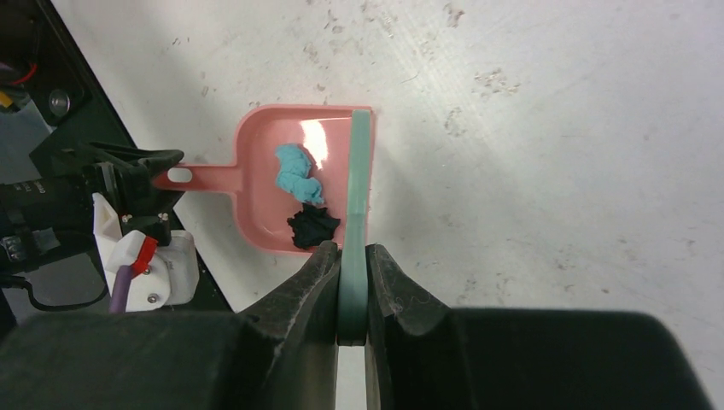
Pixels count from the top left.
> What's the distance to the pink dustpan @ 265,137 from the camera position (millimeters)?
The pink dustpan @ 265,137 sits about 374 millimeters away.
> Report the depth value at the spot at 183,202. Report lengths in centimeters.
Maybe 40.9 centimeters.
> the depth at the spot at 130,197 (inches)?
Maybe 9.5 inches.
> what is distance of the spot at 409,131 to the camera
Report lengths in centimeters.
Looks like 34.1 centimeters.
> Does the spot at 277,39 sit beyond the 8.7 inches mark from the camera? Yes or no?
Yes
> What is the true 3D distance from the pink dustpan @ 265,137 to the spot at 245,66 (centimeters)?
It comes to 7.5 centimeters.
